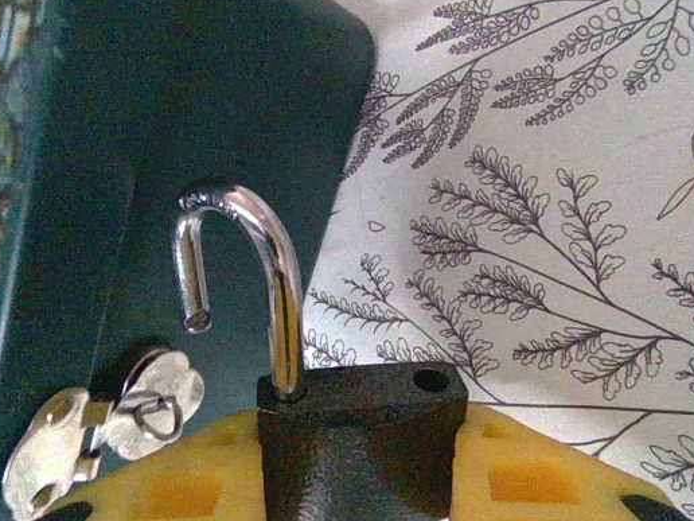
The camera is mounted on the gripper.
1. the spot at pixel (685, 403) further than 4 centimetres from cam
yep
2. Tell me if the padlock at pixel (365, 471) is beyond 20 centimetres from the camera.
nope
3. Distance from camera to the spot at pixel (435, 356): does it exceed 17 centimetres?
nope
4. Guess how far the spot at pixel (149, 492) is from the lens.
7.1 centimetres
